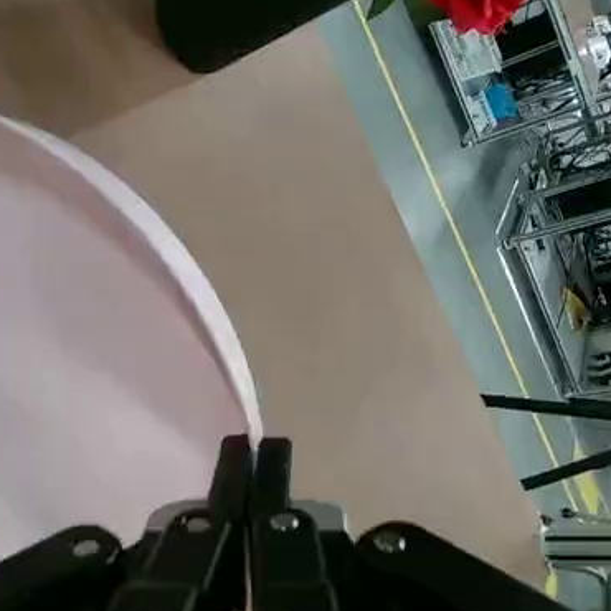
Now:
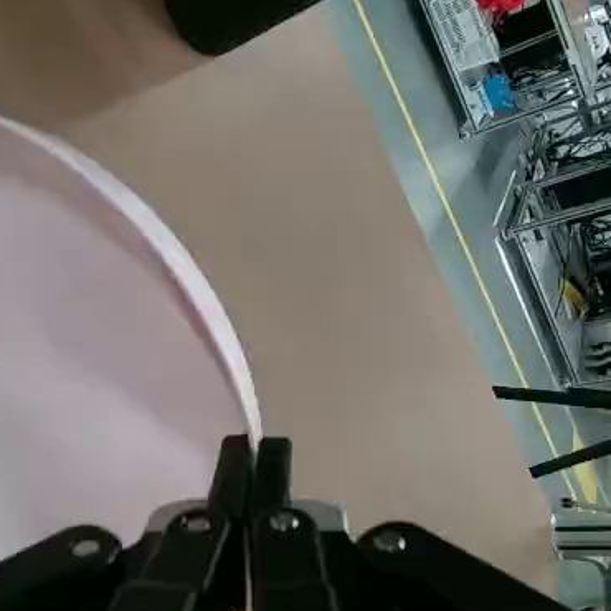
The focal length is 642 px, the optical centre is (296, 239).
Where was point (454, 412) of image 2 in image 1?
[443, 421]
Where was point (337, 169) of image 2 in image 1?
[328, 182]
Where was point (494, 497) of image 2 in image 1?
[482, 506]
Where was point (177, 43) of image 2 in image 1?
[171, 62]
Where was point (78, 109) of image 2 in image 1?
[71, 127]
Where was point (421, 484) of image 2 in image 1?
[407, 492]
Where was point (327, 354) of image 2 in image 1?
[314, 363]
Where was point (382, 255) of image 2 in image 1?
[372, 266]
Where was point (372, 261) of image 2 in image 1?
[361, 273]
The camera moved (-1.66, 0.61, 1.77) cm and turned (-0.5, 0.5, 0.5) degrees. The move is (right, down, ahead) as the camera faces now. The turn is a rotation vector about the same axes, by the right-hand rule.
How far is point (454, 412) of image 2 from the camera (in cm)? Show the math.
Match in image 1: (443, 421)
Lens distortion: small
Without the rotation = (443, 421) rotated by (0.5, -0.5, -0.5) degrees = (438, 413)
Parallax in x = 438 - 454 = -16 px
Pixels from centre = 438 - 296 = 142 px
Depth = (focal length * move right - pixels from centre * move ahead) / parallax = (642 * (-1.66) - 142 * 1.77) / (-16) = (-1065.72 - 251.34) / (-16) = -1317.06 / (-16) = 82.3 cm
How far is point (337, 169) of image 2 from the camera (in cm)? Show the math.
Match in image 1: (328, 182)
Lens distortion: small
Without the rotation = (328, 182) rotated by (0.5, -0.5, -0.5) degrees = (322, 176)
Parallax in x = 322 - 337 = -15 px
Pixels from centre = 322 - 296 = 26 px
Depth = (focal length * move right - pixels from centre * move ahead) / parallax = (642 * (-1.66) - 26 * 1.77) / (-15) = (-1065.72 - 46.02) / (-15) = -1111.74 / (-15) = 74.1 cm
